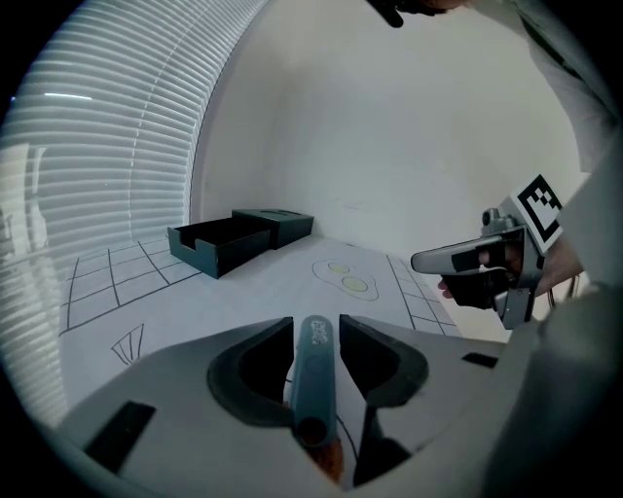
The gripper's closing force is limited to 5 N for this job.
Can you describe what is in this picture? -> A gripper is over a white surface with line drawings and a dark open container, with window blinds on the left and another gripper device held by a person on the right.
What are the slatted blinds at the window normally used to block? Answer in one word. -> Light
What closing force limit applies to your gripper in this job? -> 5 N
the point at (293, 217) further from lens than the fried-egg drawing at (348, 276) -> Yes.
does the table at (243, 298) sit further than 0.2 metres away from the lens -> No.
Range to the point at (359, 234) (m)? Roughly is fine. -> Approximately 0.48 metres.
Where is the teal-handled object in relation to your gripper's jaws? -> The teal-handled object is between your gripper's two dark jaws.
